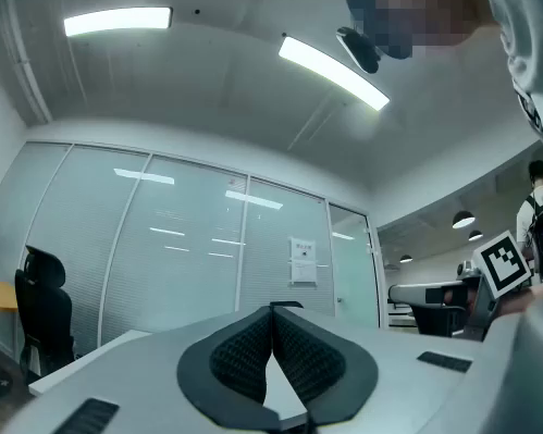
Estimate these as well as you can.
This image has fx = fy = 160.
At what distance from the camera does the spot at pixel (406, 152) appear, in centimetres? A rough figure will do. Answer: 244 centimetres
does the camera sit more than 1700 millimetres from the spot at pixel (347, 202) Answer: yes
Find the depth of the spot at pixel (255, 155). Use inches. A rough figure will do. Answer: 86 inches
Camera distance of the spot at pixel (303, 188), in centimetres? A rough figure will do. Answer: 223 centimetres
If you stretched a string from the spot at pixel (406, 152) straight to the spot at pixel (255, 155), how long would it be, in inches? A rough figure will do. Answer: 107 inches
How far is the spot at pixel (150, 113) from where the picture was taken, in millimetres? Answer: 1795 millimetres
